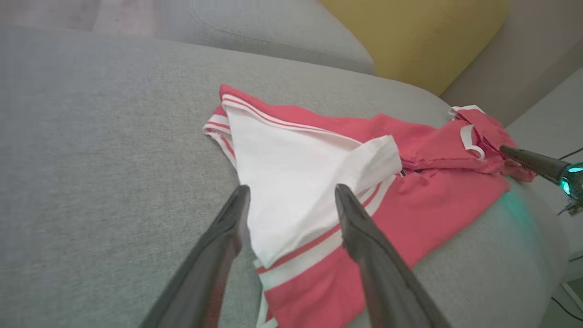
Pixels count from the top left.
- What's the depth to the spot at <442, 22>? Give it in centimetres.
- About 58.2 cm
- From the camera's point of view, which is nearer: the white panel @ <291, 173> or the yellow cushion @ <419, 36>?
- The white panel
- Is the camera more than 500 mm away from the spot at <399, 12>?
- Yes
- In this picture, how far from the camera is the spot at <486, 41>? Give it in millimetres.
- About 657 mm
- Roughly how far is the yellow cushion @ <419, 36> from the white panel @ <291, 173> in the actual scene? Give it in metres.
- About 0.705 m
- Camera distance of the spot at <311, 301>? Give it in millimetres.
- About 122 mm
